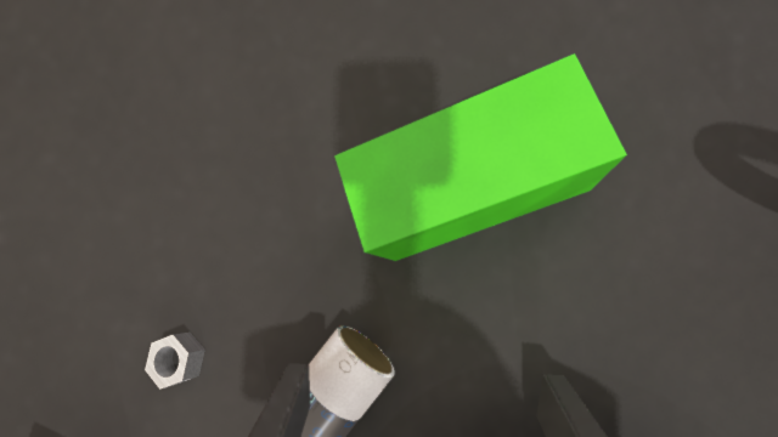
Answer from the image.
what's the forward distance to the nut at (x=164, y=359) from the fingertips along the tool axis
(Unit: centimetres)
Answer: 4.2 cm.
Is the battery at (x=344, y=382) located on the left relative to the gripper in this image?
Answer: Yes.
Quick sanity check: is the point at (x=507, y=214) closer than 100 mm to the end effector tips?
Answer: Yes.
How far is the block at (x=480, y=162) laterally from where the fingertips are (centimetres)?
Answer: 1.5 cm right.
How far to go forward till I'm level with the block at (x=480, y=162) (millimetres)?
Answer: 12 mm.
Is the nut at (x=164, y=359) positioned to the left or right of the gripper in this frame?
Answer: Left.
